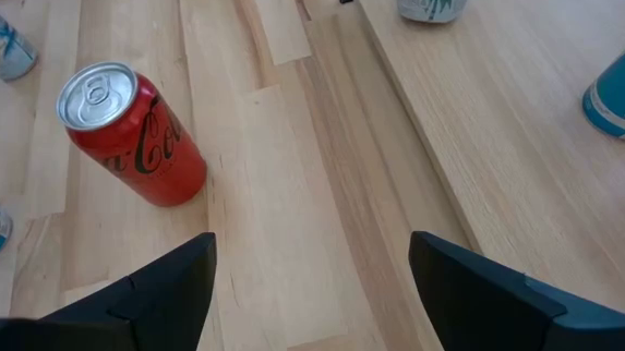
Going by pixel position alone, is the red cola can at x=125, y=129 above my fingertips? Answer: Yes.
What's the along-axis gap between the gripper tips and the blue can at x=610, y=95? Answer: The forward offset of the blue can at x=610, y=95 from the gripper's fingertips along the tool axis is 0.136 m.
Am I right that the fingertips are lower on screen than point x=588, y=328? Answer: No.
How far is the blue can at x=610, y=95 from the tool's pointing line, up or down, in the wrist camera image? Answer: To bring the jaws onto the blue can at x=610, y=95 vertically in the wrist view, the gripper should travel 0.030 m up.
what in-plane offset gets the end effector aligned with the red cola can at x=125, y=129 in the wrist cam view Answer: Before approaching the red cola can at x=125, y=129, the arm must first move 0.109 m to the left and 0.010 m up.
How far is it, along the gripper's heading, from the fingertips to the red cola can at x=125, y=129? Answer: The red cola can at x=125, y=129 lies ahead of the gripper tips, along the gripper axis, by 0.123 m.
